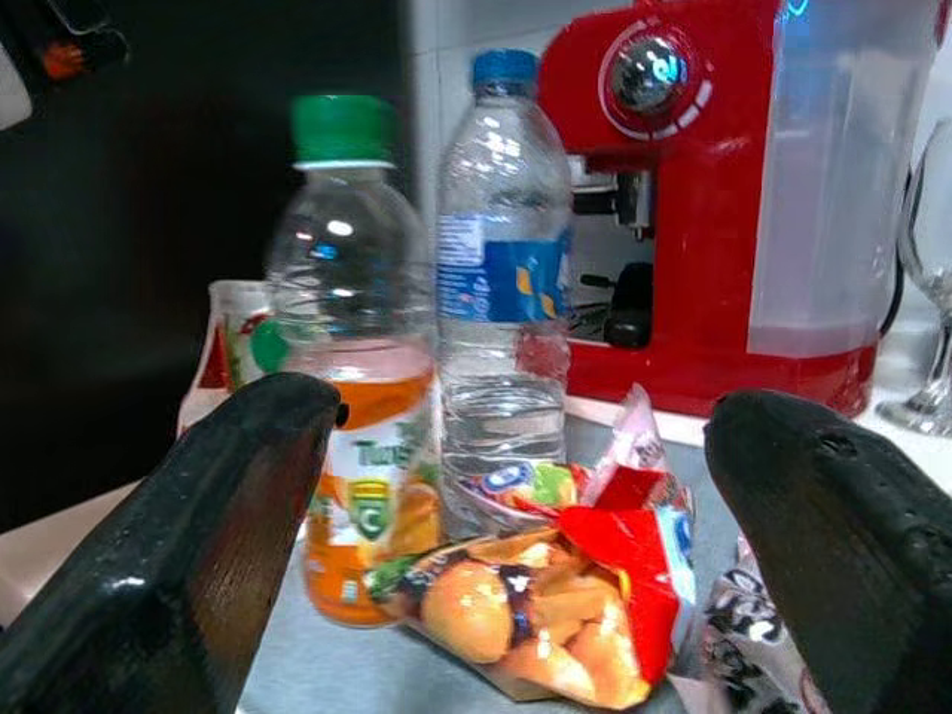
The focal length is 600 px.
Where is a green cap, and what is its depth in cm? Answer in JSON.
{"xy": [335, 127], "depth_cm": 19.7}
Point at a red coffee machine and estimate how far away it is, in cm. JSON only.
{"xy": [748, 125], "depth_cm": 37.3}
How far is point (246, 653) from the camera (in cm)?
7.2
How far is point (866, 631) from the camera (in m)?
0.065
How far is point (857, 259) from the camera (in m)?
0.367
